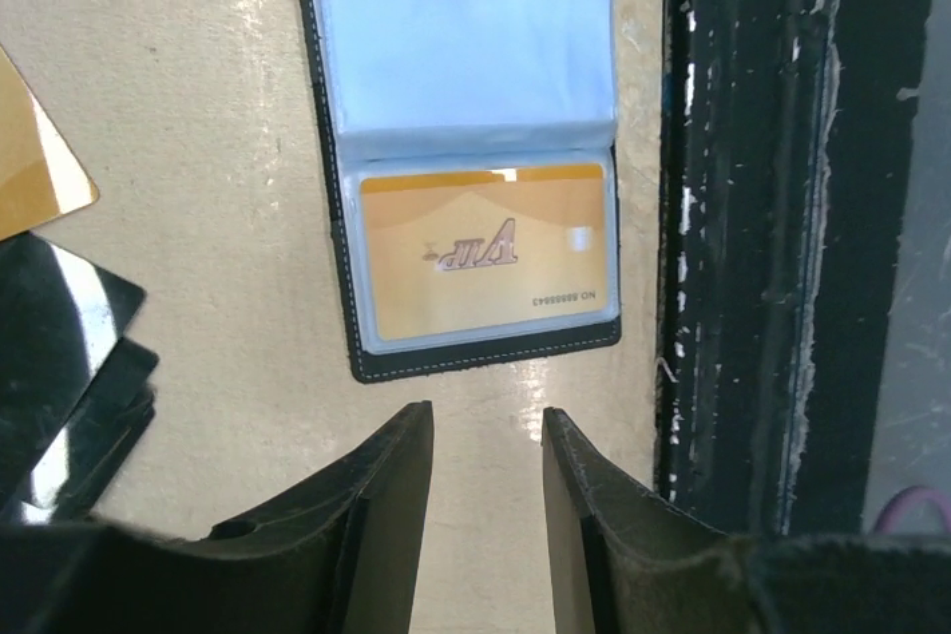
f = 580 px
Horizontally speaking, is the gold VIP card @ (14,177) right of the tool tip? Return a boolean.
false

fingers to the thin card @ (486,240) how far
roughly 7 centimeters

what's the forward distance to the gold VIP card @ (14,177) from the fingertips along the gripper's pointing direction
roughly 6 centimeters

